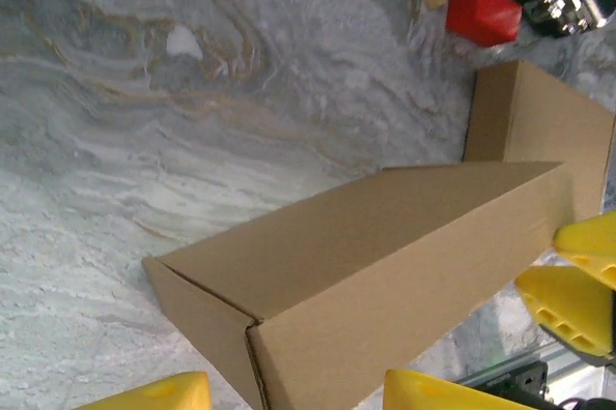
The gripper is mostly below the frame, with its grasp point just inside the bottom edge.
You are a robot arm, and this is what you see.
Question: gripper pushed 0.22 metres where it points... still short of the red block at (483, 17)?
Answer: yes

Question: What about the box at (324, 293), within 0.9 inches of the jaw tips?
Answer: no

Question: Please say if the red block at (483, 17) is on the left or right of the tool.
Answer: right

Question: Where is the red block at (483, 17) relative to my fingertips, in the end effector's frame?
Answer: right by 0.154 metres, up by 0.094 metres, forward by 0.308 metres

